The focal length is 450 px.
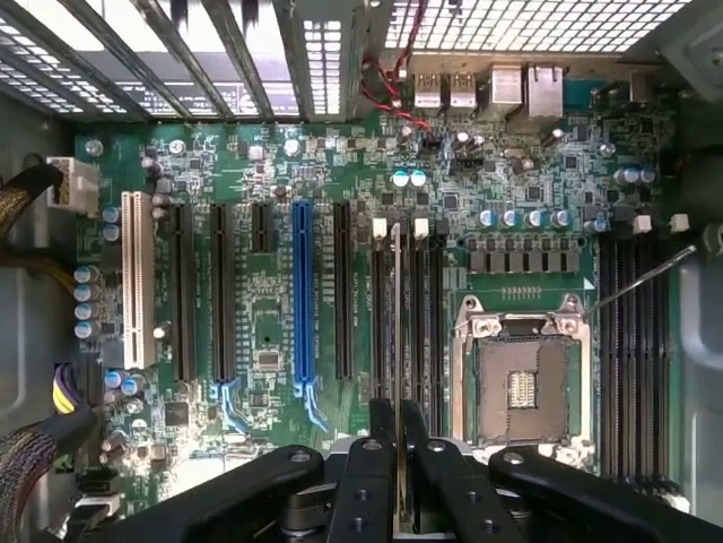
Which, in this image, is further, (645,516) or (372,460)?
(372,460)

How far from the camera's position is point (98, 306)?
22.4cm

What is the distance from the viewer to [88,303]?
0.717 feet

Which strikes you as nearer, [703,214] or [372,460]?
[372,460]

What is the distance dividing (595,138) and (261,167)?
18.1cm

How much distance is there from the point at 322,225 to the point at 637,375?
0.190m

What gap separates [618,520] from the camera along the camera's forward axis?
0.257 ft

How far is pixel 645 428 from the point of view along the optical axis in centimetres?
24.0

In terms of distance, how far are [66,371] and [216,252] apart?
0.279 feet

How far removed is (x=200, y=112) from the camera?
21.8 cm

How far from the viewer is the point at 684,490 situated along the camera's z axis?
0.785 ft

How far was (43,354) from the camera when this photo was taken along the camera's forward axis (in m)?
0.208

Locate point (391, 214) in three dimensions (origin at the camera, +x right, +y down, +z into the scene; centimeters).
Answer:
(1.6, -3.3, 23.3)

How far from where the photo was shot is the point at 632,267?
23.9cm

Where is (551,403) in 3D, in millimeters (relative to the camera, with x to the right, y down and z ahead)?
(103, 68, 239)

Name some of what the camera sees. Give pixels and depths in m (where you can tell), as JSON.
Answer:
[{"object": "ram", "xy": [398, 316]}, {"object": "empty processor socket", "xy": [523, 384], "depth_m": 0.238}, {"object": "green motherboard", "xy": [284, 158], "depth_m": 0.231}]

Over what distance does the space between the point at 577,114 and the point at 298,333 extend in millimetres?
190

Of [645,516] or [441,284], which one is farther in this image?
[441,284]
